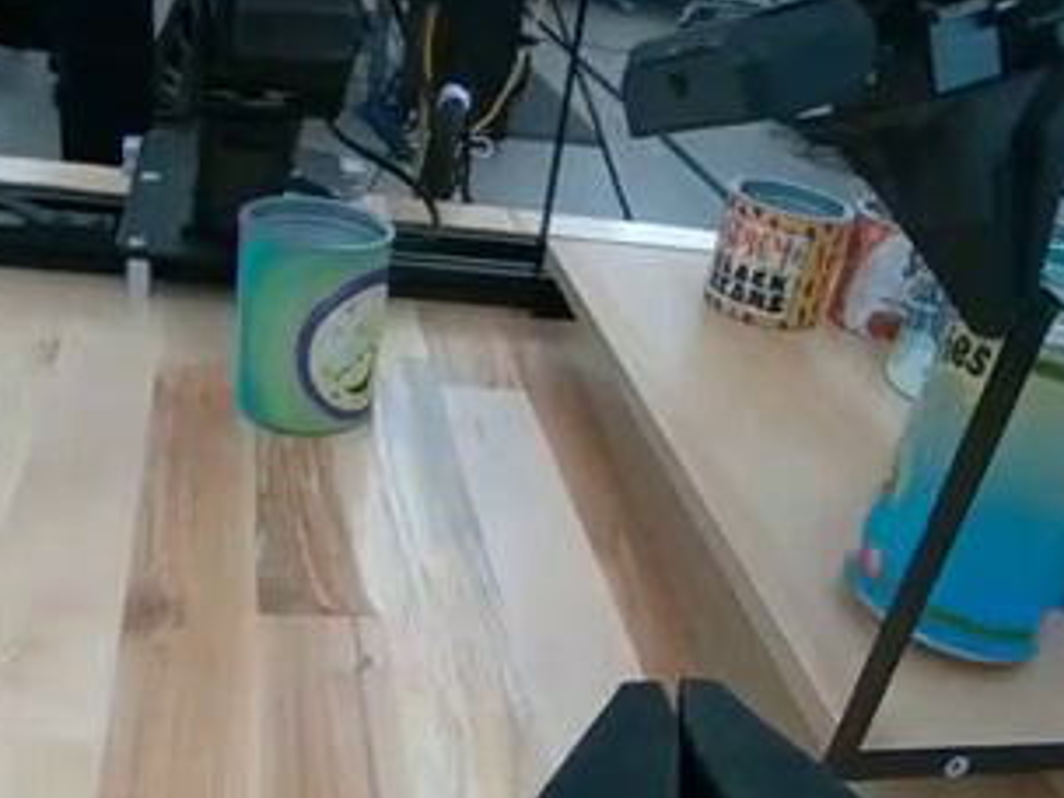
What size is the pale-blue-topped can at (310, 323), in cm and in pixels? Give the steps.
True size ≈ 10.2 cm
Opposite edges: (306, 433), (316, 202)
Apparent size = √((316 - 306)² + (433 - 202)²) = 231 px
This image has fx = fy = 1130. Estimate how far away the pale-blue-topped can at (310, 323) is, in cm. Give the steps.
Distance from the camera = focal length · true size / apparent size = 1130 · 10.2 / 231 = 49.9 cm
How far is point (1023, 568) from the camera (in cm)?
34.8
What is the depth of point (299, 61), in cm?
54.4
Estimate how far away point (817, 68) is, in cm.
25.1
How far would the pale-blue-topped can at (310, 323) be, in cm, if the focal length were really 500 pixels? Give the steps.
Distance from the camera = focal length · true size / apparent size = 500 · 10.2 / 231 = 22.1 cm
